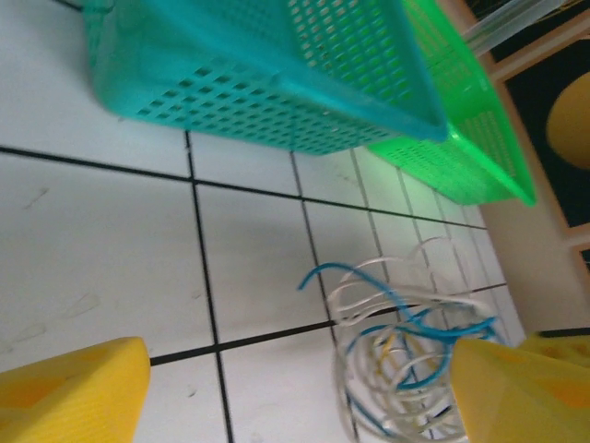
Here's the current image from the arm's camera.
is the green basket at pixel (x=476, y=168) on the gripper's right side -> Yes.
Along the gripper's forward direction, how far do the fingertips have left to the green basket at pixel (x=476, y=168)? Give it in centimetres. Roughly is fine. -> 34cm.
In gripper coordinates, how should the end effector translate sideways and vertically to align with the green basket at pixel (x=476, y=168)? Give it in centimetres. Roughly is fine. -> Right 21cm, down 6cm.
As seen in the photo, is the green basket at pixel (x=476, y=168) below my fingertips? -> No.
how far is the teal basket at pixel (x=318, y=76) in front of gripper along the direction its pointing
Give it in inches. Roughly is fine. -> 4in.
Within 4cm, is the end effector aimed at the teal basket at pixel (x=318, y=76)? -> No.
